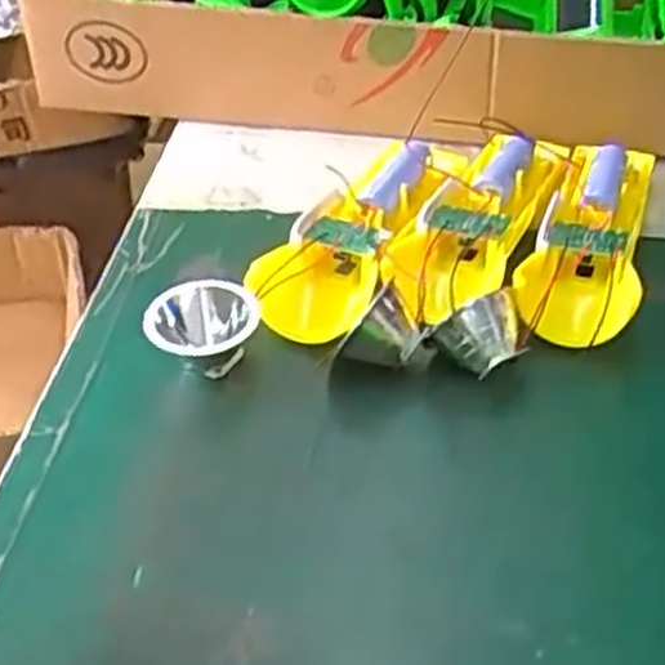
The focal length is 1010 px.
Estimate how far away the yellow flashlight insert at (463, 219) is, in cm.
47.6
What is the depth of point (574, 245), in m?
0.459
